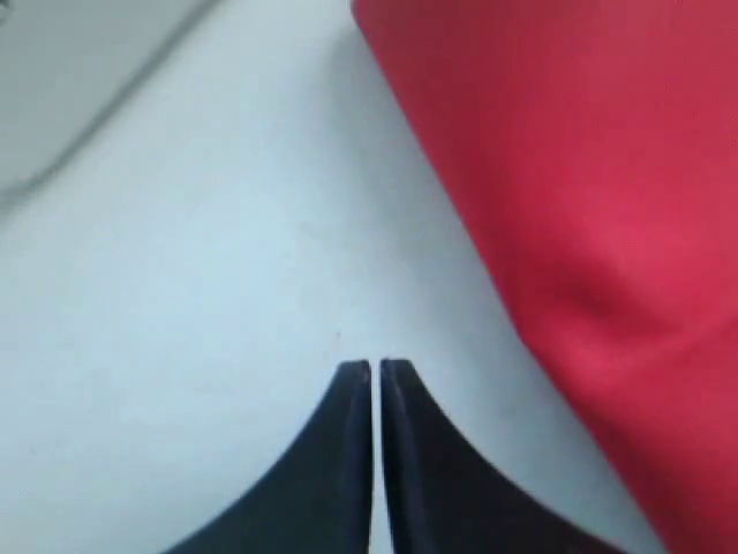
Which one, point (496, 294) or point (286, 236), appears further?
point (286, 236)

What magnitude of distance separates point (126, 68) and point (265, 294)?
10.3 centimetres

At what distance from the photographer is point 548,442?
16.0 cm

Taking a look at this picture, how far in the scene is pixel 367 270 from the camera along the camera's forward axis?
187 millimetres

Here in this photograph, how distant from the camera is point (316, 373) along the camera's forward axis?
193 mm

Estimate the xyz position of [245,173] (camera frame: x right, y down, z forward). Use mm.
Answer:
(-45, -29, 211)

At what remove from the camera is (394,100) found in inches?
7.35

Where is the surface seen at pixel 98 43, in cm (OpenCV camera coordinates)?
(-9.5, -7.4, 20.4)

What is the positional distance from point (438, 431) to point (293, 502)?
1.11 inches

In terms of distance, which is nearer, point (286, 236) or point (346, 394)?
point (346, 394)

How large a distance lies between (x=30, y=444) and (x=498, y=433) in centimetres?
20.5

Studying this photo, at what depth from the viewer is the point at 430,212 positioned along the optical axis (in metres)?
0.179

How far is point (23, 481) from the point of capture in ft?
0.822

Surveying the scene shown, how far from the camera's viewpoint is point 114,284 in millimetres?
235

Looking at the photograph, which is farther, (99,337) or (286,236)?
(99,337)

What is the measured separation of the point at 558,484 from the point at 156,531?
151mm

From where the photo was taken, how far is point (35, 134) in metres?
0.226

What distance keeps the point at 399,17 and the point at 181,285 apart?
128 mm

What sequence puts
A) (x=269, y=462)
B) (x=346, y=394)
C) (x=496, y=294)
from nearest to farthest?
(x=346, y=394)
(x=496, y=294)
(x=269, y=462)

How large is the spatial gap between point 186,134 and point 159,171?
0.019m

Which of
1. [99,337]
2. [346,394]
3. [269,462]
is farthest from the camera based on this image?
[99,337]

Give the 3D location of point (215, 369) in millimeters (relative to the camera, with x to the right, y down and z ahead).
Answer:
(-56, 44, 211)

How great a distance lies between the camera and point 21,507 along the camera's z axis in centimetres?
25.0
